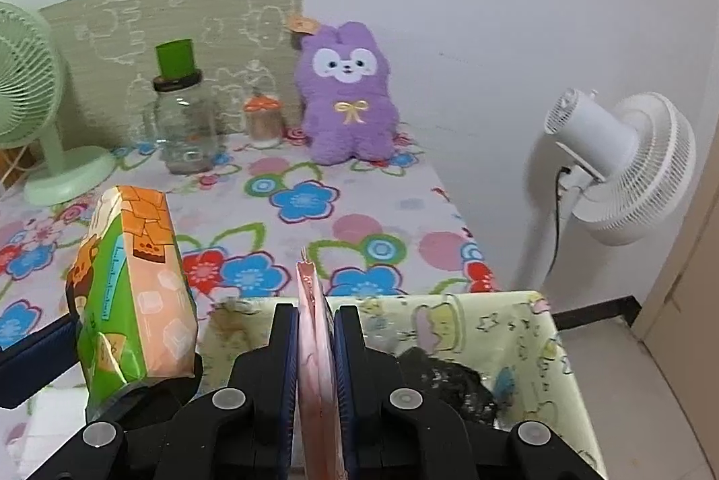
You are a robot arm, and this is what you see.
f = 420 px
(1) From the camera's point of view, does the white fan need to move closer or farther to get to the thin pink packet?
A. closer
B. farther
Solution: A
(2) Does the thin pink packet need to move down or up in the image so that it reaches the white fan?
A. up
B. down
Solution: A
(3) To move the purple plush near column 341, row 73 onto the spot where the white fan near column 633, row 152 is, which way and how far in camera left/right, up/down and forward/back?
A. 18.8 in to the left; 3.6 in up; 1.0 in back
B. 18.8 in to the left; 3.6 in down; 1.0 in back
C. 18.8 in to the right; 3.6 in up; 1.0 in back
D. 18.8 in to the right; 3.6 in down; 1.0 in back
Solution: D
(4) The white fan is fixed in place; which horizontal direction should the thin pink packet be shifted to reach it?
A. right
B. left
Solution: A
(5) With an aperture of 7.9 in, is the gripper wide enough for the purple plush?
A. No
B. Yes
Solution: B
